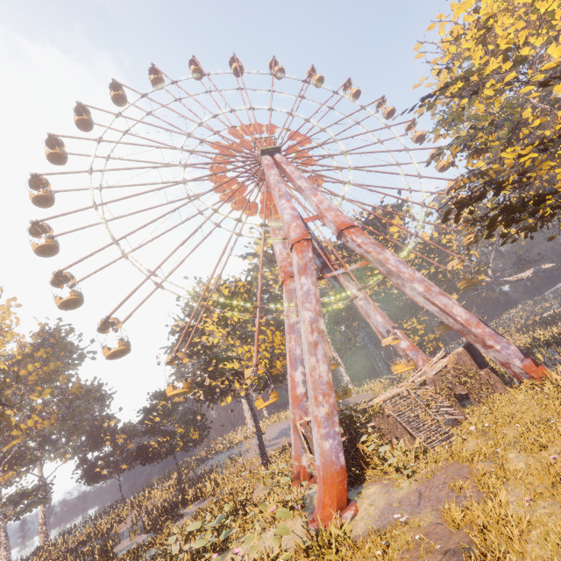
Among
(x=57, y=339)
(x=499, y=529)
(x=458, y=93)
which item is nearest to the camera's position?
(x=499, y=529)

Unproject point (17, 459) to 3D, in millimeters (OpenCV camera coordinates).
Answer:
(-32163, 21888, 34250)

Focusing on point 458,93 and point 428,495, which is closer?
point 428,495

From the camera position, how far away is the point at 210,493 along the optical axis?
28.0 metres

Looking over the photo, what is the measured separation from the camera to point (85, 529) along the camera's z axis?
112 ft

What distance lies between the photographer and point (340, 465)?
13.7 metres

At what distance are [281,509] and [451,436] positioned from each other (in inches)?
434

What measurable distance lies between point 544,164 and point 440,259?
122ft

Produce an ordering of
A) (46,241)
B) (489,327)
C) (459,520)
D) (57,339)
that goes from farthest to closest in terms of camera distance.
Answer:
1. (57,339)
2. (46,241)
3. (489,327)
4. (459,520)

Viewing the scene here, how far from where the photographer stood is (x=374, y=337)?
70375 mm

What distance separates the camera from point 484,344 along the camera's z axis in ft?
60.4

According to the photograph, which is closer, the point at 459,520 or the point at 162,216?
the point at 459,520

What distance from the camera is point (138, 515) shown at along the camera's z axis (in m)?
30.2

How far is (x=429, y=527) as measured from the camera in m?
8.93

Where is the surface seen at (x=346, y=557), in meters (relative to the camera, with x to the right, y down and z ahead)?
(2.11, 8.85, 8.95)

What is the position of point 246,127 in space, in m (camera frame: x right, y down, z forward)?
(-3.77, -17.09, 31.34)

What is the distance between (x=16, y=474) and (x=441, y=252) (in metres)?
64.6

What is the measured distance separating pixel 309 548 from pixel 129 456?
117 feet

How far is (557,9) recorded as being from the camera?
1222 centimetres

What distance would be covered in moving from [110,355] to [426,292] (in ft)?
72.8

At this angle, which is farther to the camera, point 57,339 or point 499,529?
point 57,339

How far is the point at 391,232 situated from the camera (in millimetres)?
49594

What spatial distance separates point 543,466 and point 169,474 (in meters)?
47.3
